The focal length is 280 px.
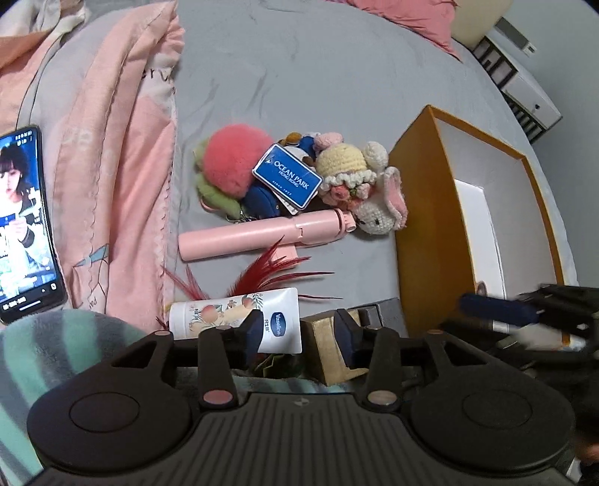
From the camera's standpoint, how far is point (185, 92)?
342mm

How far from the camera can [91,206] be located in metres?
0.18

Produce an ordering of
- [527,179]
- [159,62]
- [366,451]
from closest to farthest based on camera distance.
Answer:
1. [366,451]
2. [159,62]
3. [527,179]

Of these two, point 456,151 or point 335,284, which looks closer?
point 335,284

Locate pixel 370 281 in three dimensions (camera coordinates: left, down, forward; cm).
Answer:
(-7.8, 3.6, 30.2)

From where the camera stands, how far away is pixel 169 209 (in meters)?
0.26

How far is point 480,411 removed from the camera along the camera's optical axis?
45 millimetres

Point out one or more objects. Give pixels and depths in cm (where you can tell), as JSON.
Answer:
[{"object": "small gold box", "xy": [330, 348]}, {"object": "crocheted bunny", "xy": [371, 194], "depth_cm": 27.5}, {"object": "white Vaseline tube", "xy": [240, 316]}, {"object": "lit phone", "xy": [23, 224]}, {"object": "teal striped blanket", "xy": [45, 348]}, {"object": "red feather", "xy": [262, 269], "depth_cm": 25.1}]

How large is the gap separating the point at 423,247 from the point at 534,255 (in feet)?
0.72

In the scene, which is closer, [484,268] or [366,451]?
[366,451]

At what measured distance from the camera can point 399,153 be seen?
12.73 inches

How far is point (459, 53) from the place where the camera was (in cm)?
82.4

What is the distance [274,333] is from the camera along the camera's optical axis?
0.735ft

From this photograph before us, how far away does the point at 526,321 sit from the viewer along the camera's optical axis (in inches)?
4.40

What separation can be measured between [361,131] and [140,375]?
1.375 ft

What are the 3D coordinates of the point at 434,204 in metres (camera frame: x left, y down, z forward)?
(-0.135, -0.045, 0.256)

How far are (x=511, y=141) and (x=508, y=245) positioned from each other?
0.48 metres

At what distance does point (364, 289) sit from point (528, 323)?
193mm
